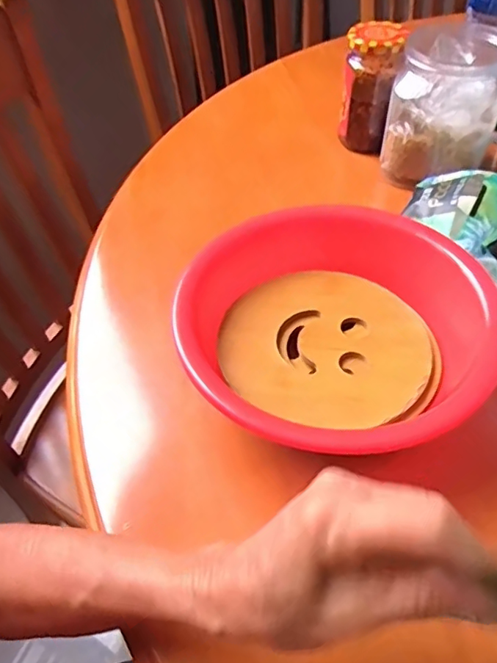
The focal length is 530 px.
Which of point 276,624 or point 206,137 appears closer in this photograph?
point 276,624

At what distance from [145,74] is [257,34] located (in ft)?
0.803

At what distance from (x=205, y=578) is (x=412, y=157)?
19.31 inches

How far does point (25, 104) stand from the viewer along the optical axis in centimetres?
73.0

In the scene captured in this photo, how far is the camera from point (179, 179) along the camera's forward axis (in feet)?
2.050

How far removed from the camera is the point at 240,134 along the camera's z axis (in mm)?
681

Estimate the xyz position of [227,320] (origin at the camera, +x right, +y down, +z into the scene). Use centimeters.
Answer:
(-1.7, -0.9, 43.5)

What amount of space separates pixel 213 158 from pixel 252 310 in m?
0.283

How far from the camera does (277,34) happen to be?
1101 mm

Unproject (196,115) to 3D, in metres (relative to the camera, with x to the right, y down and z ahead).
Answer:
(-0.070, -0.287, 0.723)

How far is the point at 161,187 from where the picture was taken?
2.027 feet

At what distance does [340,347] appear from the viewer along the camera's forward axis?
421 mm

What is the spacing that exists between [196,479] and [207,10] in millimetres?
945

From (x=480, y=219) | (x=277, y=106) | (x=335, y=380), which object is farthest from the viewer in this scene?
(x=277, y=106)

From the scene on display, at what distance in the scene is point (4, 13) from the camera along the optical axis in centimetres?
64.7

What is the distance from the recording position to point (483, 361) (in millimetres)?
352

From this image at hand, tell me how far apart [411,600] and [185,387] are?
26.1cm

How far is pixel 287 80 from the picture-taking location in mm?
791

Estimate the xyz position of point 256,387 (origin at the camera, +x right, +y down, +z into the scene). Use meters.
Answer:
(0.006, 0.041, 0.389)

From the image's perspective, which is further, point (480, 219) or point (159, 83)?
point (159, 83)

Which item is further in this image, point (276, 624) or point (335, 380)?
point (335, 380)

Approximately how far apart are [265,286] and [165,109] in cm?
76.4

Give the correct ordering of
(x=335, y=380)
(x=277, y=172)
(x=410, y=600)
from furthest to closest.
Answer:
(x=277, y=172) → (x=335, y=380) → (x=410, y=600)
